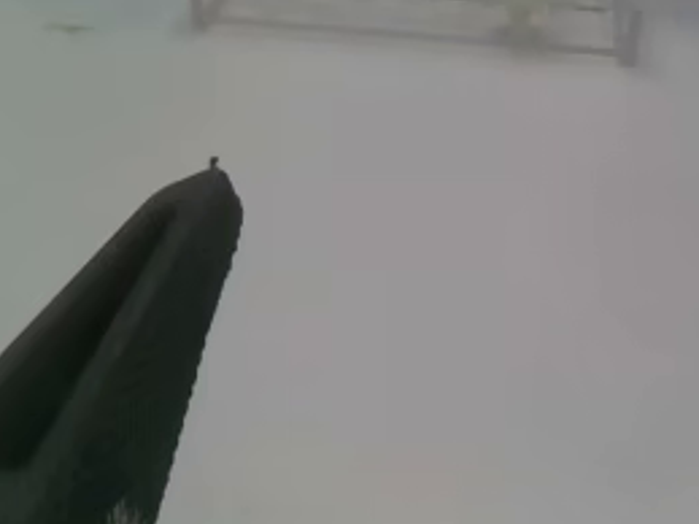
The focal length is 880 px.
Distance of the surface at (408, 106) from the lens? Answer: Around 0.423 metres.
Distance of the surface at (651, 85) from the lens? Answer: Around 0.435 metres.
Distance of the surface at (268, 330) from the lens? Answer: Around 0.316 metres.
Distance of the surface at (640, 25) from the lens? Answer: Around 0.485 metres.
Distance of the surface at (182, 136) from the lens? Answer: Around 0.409 metres.
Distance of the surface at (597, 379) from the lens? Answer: Around 0.291 metres.
